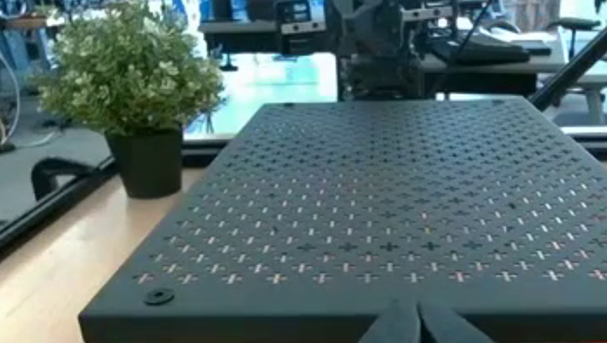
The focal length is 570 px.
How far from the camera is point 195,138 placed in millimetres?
809

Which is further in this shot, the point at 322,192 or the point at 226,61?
the point at 226,61

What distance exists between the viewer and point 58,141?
4399 millimetres

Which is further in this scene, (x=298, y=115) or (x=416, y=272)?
(x=298, y=115)

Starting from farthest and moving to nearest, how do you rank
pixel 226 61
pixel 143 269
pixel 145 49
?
1. pixel 226 61
2. pixel 145 49
3. pixel 143 269

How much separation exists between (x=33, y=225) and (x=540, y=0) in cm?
542.5

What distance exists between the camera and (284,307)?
0.176m

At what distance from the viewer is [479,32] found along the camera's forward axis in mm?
1248

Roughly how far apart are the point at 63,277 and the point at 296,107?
0.253 meters

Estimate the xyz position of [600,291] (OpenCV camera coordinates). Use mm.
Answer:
(96, 38, 169)

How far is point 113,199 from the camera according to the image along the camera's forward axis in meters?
0.683

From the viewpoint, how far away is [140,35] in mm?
600

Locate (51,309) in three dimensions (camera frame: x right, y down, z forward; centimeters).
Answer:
(-19.6, 10.8, 45.2)

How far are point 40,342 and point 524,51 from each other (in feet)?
3.178

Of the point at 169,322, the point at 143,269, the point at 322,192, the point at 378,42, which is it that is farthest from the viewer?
the point at 378,42

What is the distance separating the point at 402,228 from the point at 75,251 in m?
0.418

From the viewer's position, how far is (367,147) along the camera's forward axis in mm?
334

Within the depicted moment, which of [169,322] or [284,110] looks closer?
[169,322]

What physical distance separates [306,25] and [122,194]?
647 millimetres

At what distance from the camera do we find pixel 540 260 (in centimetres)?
19.0

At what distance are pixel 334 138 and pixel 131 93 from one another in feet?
1.010

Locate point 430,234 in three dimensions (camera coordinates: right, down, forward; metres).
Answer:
(0.050, 0.025, 0.217)

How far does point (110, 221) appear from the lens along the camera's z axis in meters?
0.614
